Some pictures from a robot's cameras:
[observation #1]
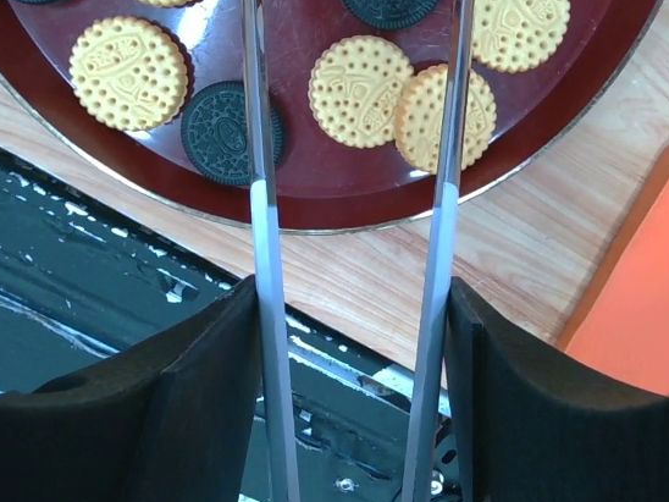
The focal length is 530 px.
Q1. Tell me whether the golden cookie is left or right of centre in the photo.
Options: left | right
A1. left

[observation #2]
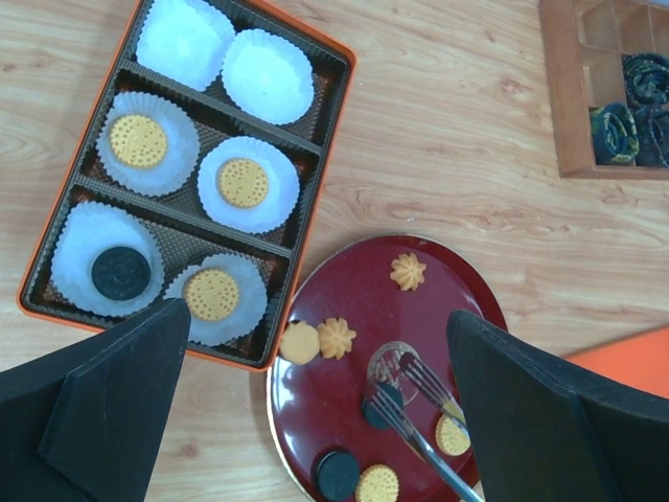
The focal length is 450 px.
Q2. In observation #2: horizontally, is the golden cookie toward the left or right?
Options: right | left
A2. left

